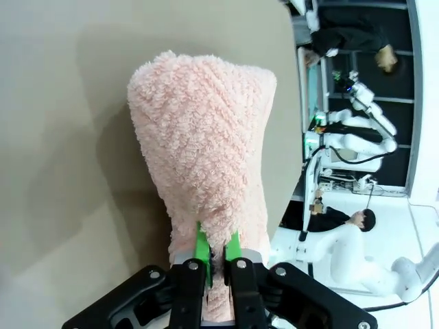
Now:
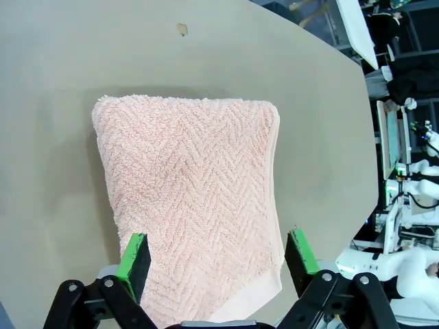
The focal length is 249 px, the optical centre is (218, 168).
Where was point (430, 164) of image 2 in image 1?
[352, 115]
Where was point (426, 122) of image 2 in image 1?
[352, 74]
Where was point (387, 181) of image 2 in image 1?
[307, 133]
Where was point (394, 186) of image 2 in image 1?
[314, 138]
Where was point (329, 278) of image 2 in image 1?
on the gripper
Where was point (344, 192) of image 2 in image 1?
[265, 184]
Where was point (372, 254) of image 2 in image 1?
[299, 233]
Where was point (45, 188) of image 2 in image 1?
out of view
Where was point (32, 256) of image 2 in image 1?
out of view
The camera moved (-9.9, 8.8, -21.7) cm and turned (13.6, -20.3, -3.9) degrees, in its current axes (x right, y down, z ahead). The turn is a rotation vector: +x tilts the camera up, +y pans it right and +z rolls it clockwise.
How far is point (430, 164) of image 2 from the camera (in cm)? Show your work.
In image 1: (352, 115)
Lens distortion: too large to triangulate
Depth ≈ 194.2 cm
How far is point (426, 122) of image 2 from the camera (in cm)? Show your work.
In image 1: (352, 74)
Lens distortion: too large to triangulate
Depth ≈ 157.1 cm
